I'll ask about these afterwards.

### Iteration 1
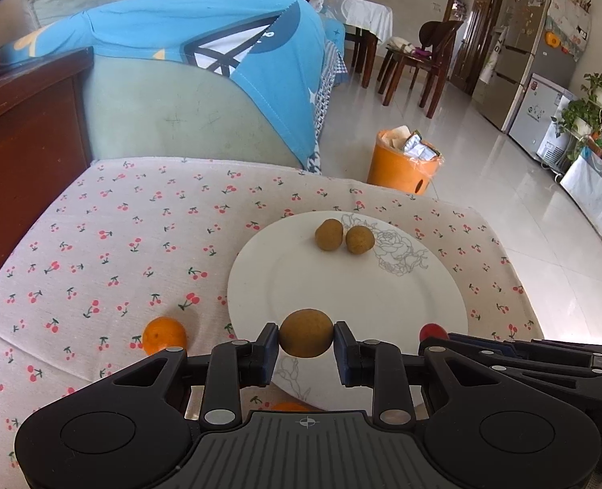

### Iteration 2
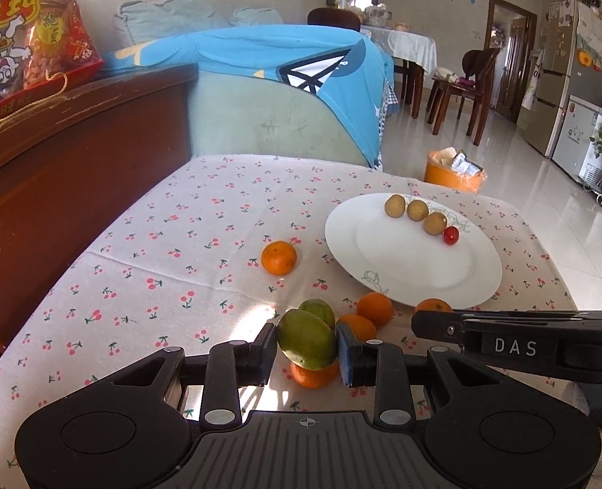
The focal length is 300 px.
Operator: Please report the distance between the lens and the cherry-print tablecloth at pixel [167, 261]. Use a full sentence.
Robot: As far as I can tell, the cherry-print tablecloth at pixel [167, 261] is 28.0 centimeters from the camera.
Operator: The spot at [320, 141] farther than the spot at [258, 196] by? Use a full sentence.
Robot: Along the optical axis, the spot at [320, 141] is offset behind the spot at [258, 196] by 6.0 centimeters.
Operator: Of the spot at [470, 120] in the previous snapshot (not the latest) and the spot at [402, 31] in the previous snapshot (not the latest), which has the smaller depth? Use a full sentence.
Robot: For the spot at [470, 120] in the previous snapshot (not the latest) versus the spot at [402, 31] in the previous snapshot (not the latest), closer to the camera is the spot at [470, 120] in the previous snapshot (not the latest).
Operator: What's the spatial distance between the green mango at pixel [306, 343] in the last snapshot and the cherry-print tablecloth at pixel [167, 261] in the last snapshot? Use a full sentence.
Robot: The green mango at pixel [306, 343] in the last snapshot and the cherry-print tablecloth at pixel [167, 261] in the last snapshot sit about 20.3 centimeters from each other.
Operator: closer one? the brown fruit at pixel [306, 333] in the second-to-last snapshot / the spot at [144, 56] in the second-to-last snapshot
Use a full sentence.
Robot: Of the two, the brown fruit at pixel [306, 333] in the second-to-last snapshot and the spot at [144, 56] in the second-to-last snapshot, the one nearest the camera is the brown fruit at pixel [306, 333] in the second-to-last snapshot.
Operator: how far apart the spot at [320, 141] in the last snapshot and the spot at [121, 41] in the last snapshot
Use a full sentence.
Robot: The distance from the spot at [320, 141] in the last snapshot to the spot at [121, 41] in the last snapshot is 54.9 centimeters.
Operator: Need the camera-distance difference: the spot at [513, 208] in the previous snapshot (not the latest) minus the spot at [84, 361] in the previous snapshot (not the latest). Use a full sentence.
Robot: The camera's distance to the spot at [513, 208] in the previous snapshot (not the latest) is greater than its distance to the spot at [84, 361] in the previous snapshot (not the latest) by 104.3 centimeters.
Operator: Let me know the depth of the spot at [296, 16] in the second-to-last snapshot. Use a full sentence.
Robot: The range from the camera to the spot at [296, 16] in the second-to-last snapshot is 24.8 centimeters.
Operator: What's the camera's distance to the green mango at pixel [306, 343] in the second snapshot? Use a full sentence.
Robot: The distance between the lens and the green mango at pixel [306, 343] in the second snapshot is 13.3 centimeters.
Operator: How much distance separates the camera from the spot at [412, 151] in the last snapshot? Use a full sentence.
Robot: From where the picture was taken, the spot at [412, 151] in the last snapshot is about 163.3 centimeters away.
